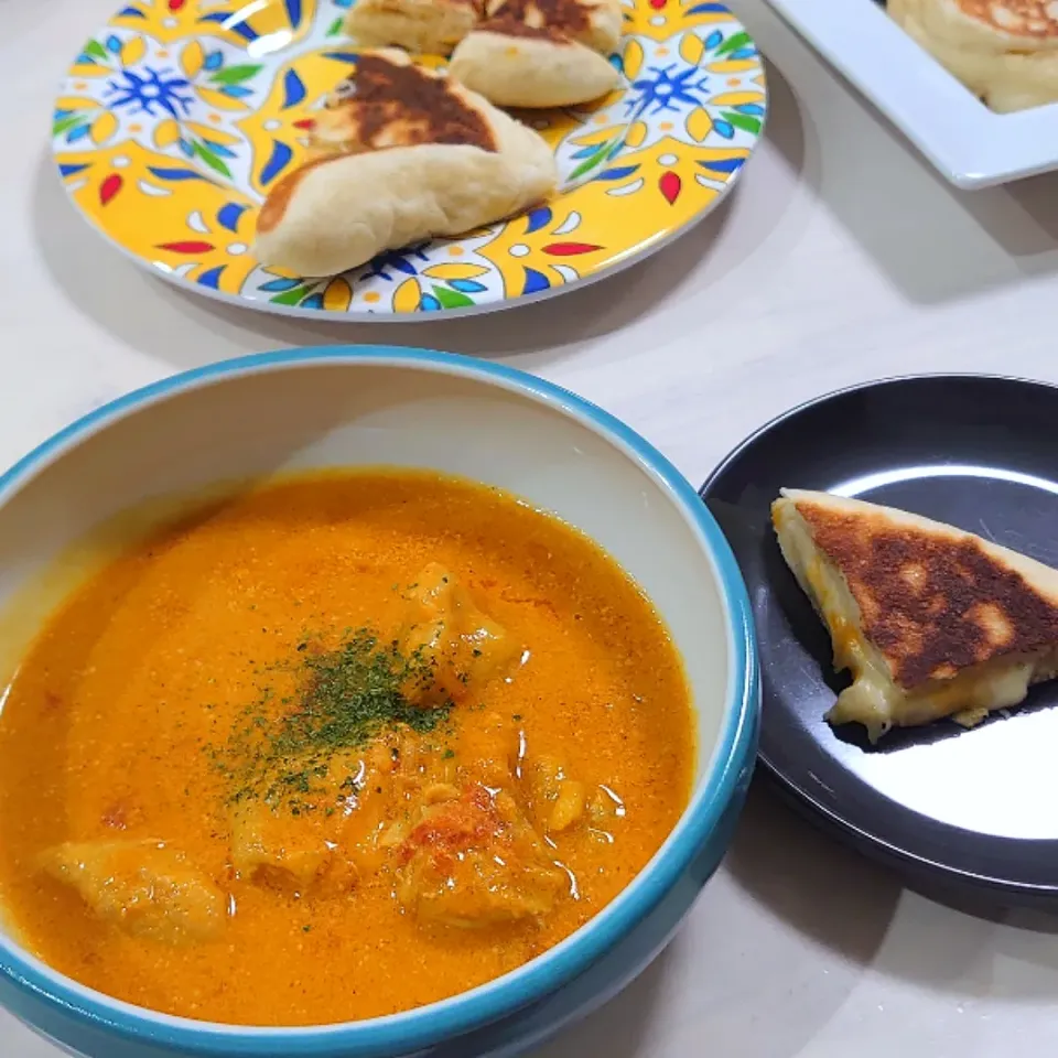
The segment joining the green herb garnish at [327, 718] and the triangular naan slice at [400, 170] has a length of 20 centimetres.
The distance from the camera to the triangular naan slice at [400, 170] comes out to 51 centimetres.
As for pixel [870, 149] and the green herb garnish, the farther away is pixel [870, 149].
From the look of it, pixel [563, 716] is 38 centimetres from the camera.
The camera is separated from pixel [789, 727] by 41 centimetres.
